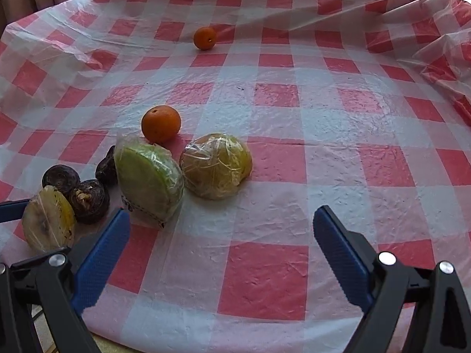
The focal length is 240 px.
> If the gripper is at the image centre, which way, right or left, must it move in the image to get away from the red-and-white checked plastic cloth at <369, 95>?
Left.
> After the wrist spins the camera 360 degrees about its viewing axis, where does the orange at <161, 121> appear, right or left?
Left.
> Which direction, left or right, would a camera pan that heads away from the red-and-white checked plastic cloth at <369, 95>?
Left.
